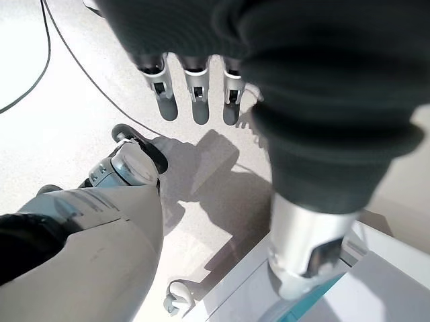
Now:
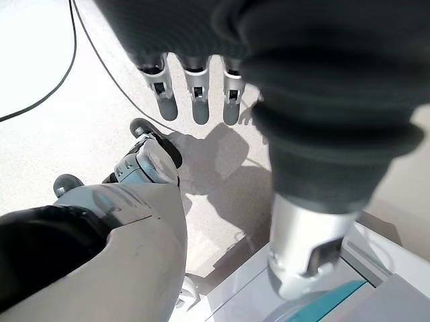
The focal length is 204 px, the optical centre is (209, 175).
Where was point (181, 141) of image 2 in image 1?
[167, 145]
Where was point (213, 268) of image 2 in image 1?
[207, 272]
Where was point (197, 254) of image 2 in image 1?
[191, 259]
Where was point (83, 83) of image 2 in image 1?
[62, 91]
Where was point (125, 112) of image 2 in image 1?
[107, 118]
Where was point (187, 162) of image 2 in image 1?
[174, 166]
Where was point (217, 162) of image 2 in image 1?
[204, 164]
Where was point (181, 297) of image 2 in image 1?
[174, 304]
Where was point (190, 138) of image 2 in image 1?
[176, 142]
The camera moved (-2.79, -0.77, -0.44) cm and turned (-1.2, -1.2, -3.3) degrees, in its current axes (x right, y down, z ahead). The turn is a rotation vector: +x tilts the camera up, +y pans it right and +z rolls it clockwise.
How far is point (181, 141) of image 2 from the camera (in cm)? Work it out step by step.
Same point in image 1: (167, 145)
Lens distortion: small
Corrected for the turn = (167, 145) rotated by (1.2, 1.2, 3.3) degrees = (173, 139)
Parallax in x = 173 - 181 = -8 px, too small to triangulate
Depth by eye ~ 70.8 cm
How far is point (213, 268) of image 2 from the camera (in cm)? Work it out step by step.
Same point in image 1: (207, 272)
Lens distortion: small
Corrected for the turn = (207, 272) rotated by (1.2, 1.2, 3.3) degrees = (206, 267)
Parallax in x = 206 - 213 = -7 px, too small to triangulate
Depth by eye ~ 84.8 cm
